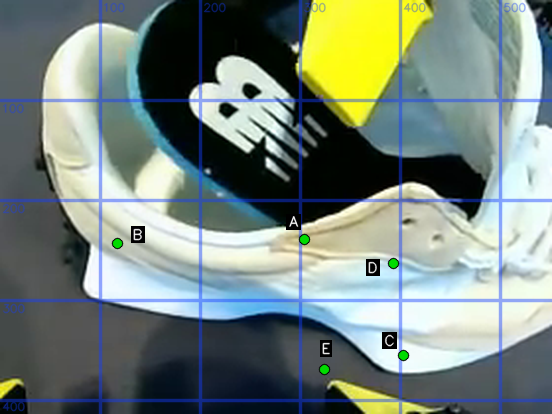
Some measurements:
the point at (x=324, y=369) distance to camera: 7.6 inches
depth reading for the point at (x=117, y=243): 5.2 inches
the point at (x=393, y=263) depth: 4.8 inches
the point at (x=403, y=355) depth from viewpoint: 7.2 inches
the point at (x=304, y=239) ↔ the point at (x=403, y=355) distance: 4.0 inches
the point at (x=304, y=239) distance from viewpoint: 4.7 inches
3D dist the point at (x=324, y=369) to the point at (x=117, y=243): 4.7 inches
